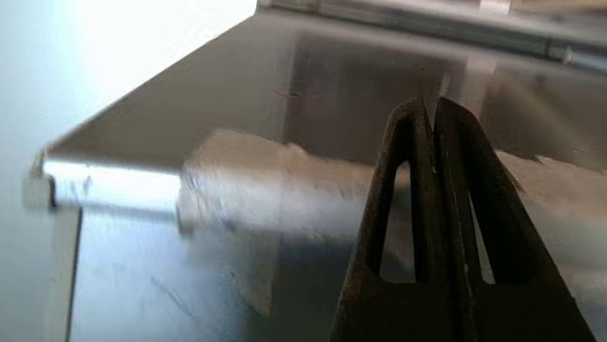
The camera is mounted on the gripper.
- How far does the camera sit from pixel (459,18)?
- In this image, the depth of pixel (459,18) is roughly 0.735 m.
- Let me know the depth of pixel (487,29).
- In this image, the depth of pixel (487,29) is roughly 0.728 m.
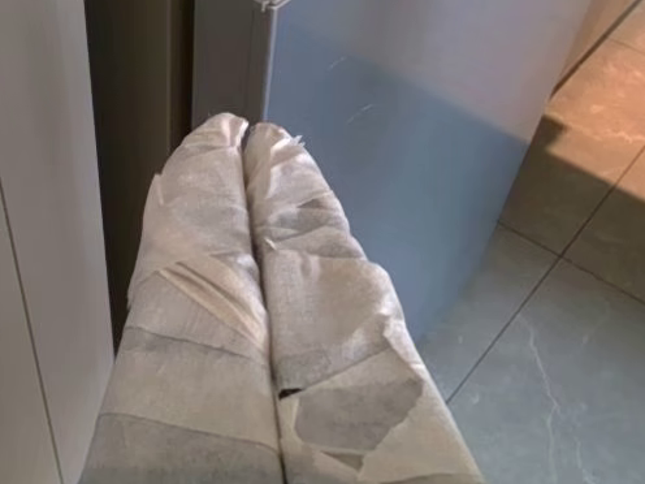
- How far does the camera sit from pixel (37,349)?
- In this image, the depth of pixel (37,349) is roughly 0.530 m.
- Let me know the depth of pixel (43,185).
- In this image, the depth of pixel (43,185) is roughly 0.441 m.
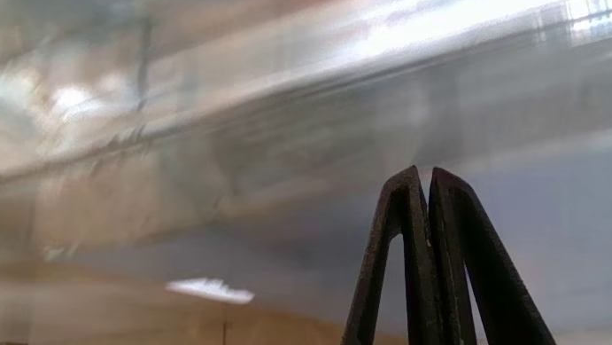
- How far does the camera sit from pixel (600,327)?
- In this image, the depth of pixel (600,327) is roughly 0.882 m.
- Let me know the depth of pixel (313,332).
- In this image, the depth of pixel (313,332) is roughly 1.194 m.
